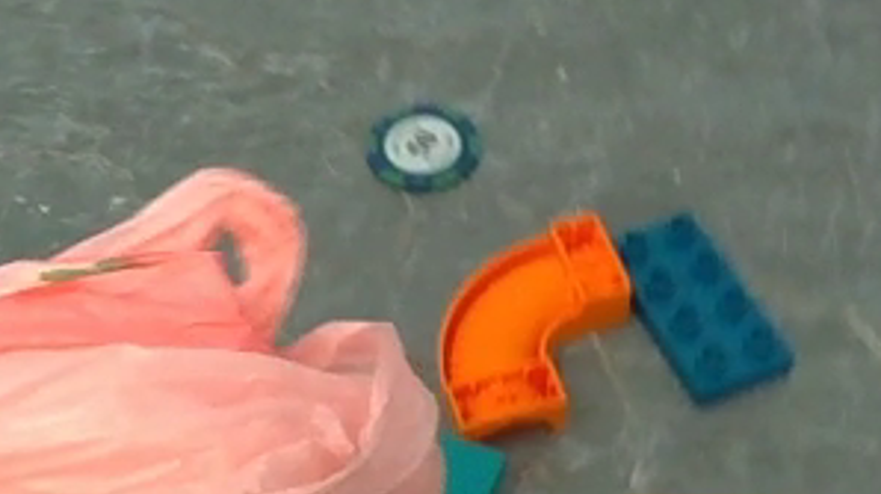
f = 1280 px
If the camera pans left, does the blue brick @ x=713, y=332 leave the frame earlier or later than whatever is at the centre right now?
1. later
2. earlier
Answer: 2.
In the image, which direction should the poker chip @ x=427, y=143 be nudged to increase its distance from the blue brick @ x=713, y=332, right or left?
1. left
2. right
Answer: 1.
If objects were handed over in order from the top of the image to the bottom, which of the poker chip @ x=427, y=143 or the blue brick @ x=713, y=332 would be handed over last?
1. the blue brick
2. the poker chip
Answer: 1.
